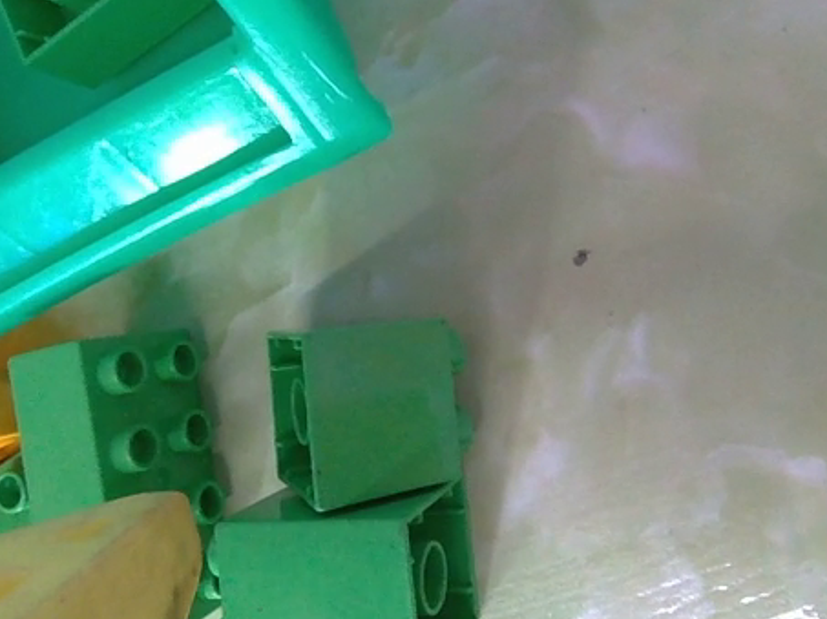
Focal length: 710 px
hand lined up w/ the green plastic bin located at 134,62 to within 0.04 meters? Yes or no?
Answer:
no
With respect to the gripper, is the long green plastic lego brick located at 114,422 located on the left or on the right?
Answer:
Compared with the jaws, the long green plastic lego brick located at 114,422 is off to the left.
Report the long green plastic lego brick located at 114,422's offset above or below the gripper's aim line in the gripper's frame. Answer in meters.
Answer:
In the tool frame, the vertical correction needed to align with the long green plastic lego brick located at 114,422 is 0.021 meters down.
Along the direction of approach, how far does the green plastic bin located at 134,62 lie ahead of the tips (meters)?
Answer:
The gripper's remaining advance to be level with the green plastic bin located at 134,62 is 0.099 meters.
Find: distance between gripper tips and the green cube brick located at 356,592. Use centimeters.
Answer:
The straight-line distance between the gripper tips and the green cube brick located at 356,592 is 4.6 centimeters.
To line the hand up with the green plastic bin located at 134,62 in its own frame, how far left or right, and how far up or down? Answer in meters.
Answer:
The in-plane displacement from the gripper axis to the green plastic bin located at 134,62 amounts to 0.088 meters left and 0.041 meters up.
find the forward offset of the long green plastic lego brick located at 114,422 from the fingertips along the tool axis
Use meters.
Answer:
Measured along the approach axis, the fingertips are short of the long green plastic lego brick located at 114,422 by 0.046 meters.
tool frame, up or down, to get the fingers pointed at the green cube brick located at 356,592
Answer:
To aim directly at the green cube brick located at 356,592, the end effector must shift, in its own frame, down.
